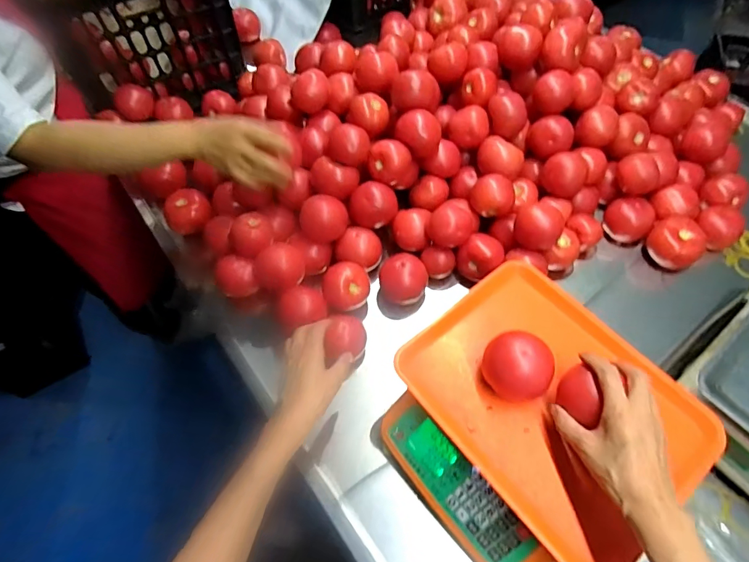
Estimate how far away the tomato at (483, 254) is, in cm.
66.3
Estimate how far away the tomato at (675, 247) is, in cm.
67.7
